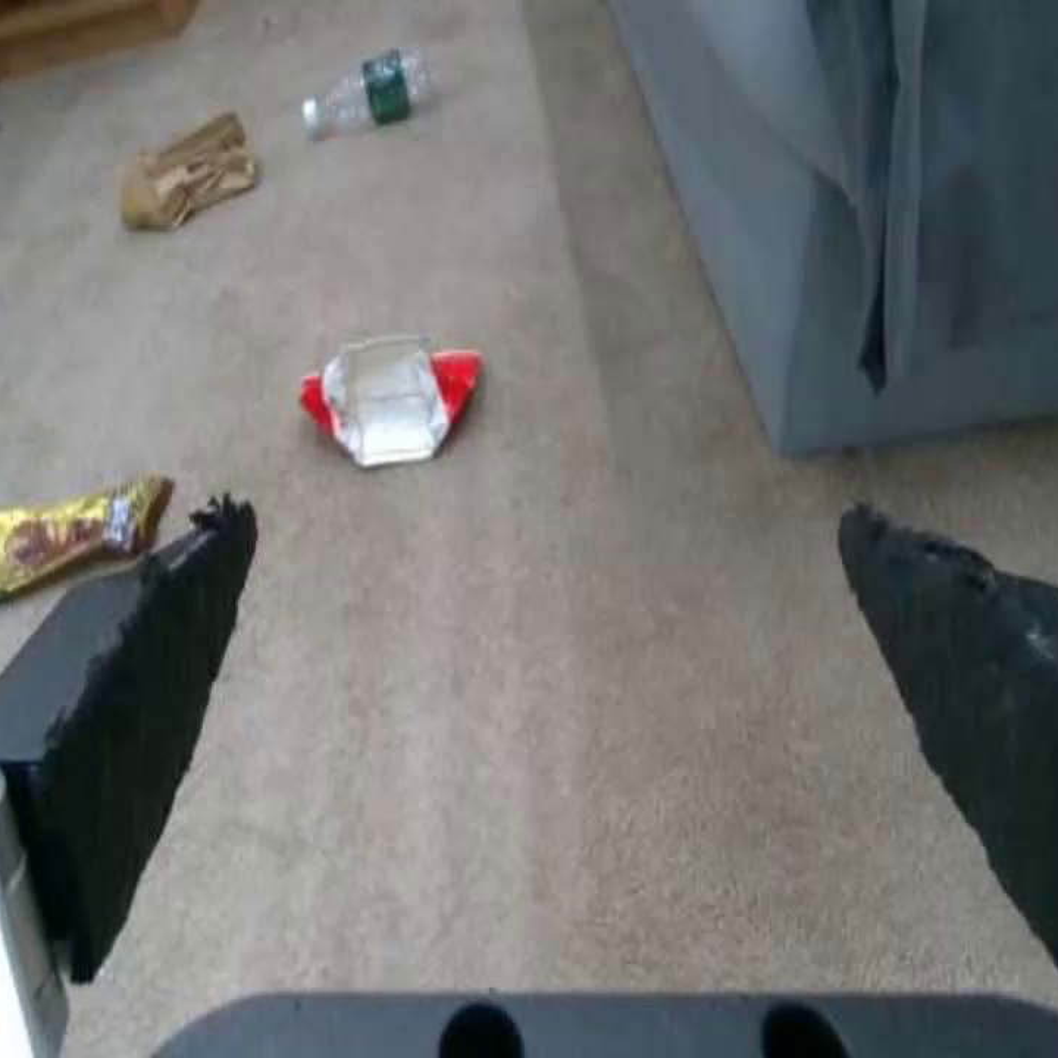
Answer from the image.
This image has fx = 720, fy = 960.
Question: What depth would a depth sensor at the camera report for the bottle @ (388, 85) in inches? Return JSON.
Answer: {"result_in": 38.0}

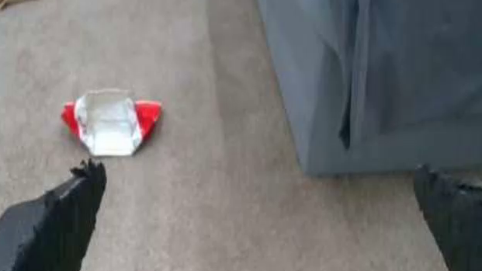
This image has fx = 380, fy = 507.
Question: What depth would a depth sensor at the camera report for the flimsy red-and-white wrapper @ (113, 123) in inches? Return JSON.
Answer: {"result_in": 23.2}

